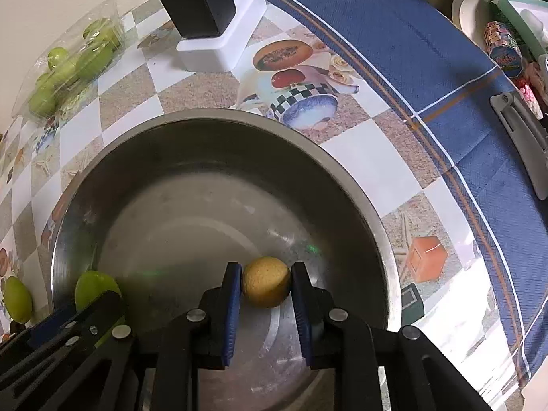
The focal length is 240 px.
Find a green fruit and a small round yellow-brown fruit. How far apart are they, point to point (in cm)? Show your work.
Green fruit: at (92, 284), depth ≈ 12.7 cm
Small round yellow-brown fruit: at (267, 277), depth ≈ 11.1 cm
Offset in the image plane ≈ 11.6 cm
Depth offset = 12.7 - 11.1 = 1.6 cm
Total distance = √(offset in the image plane² + depth offset²) = √(11.6² + 1.6²) = 11.7 cm
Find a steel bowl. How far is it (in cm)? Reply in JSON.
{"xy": [189, 192], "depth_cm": 15.9}
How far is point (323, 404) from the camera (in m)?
0.104
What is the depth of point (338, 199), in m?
0.120
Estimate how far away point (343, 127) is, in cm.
15.6
